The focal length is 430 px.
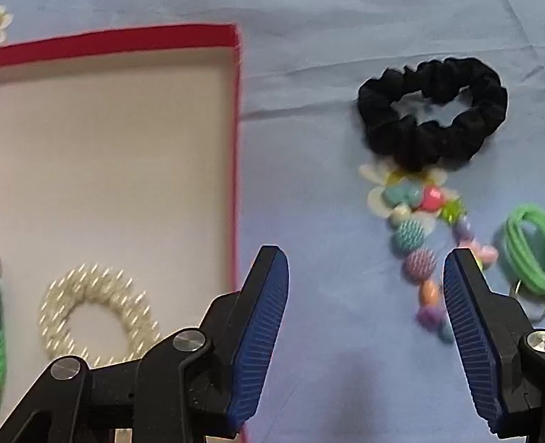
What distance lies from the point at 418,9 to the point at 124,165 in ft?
0.691

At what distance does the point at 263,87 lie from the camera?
0.238 meters

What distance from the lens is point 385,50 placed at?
242 mm

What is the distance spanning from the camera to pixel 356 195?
0.684 ft

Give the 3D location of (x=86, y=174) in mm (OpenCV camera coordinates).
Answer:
(-102, -21, 220)

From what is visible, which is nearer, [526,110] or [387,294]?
[387,294]

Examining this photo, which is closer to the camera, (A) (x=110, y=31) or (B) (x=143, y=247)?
(B) (x=143, y=247)

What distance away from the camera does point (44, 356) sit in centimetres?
18.3

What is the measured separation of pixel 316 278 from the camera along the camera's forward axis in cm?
19.4

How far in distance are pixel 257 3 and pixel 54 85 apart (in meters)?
0.145

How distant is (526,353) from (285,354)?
12.3cm

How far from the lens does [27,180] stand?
0.221m

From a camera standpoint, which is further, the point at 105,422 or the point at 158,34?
the point at 158,34

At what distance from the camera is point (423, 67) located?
212mm

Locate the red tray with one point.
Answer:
(238, 123)

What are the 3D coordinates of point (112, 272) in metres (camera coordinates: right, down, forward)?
(-0.077, 0.026, 0.198)

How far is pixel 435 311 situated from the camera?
0.583 feet

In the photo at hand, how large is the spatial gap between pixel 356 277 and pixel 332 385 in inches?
1.98
